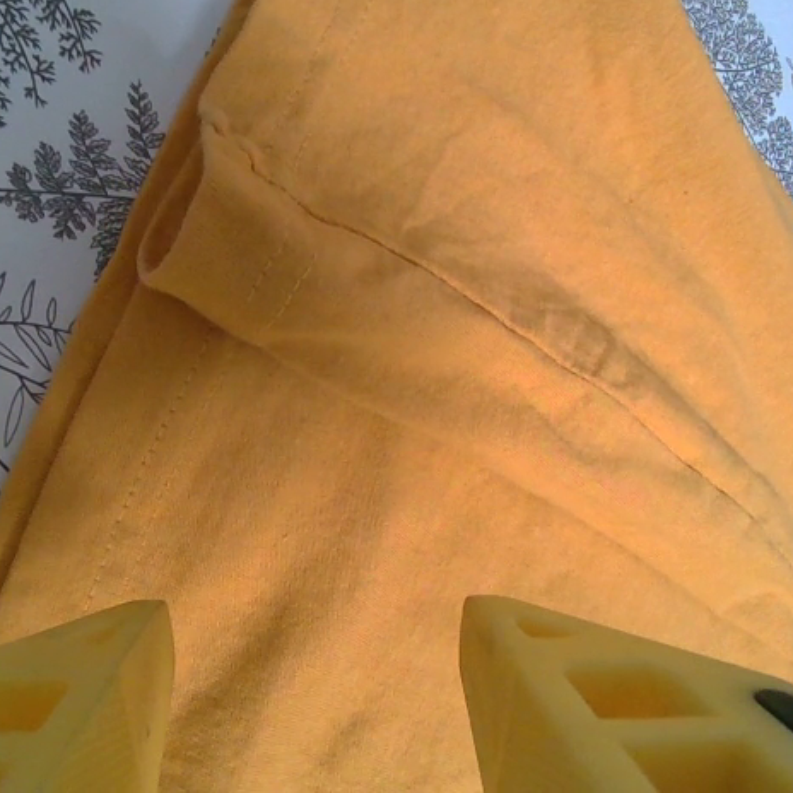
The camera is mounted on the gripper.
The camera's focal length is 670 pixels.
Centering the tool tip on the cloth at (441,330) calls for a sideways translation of 3 centimeters right.
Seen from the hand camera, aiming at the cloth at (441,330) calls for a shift up.
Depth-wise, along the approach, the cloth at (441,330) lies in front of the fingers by 6 centimeters.
